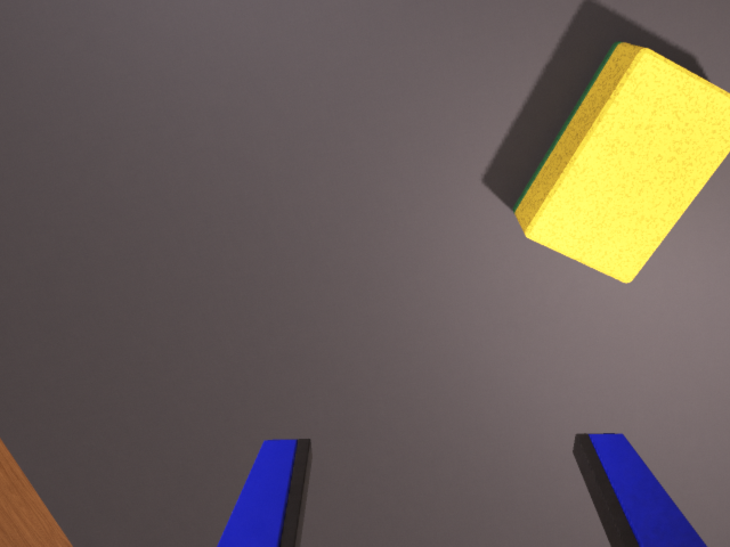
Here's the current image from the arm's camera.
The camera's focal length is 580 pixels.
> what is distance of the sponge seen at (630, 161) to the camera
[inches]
11.5 inches
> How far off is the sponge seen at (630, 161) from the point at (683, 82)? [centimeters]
4.2 centimeters
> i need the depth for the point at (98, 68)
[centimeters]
32.3 centimeters
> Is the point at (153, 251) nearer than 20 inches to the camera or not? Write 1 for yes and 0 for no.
1
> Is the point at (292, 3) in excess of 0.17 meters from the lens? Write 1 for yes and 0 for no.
1
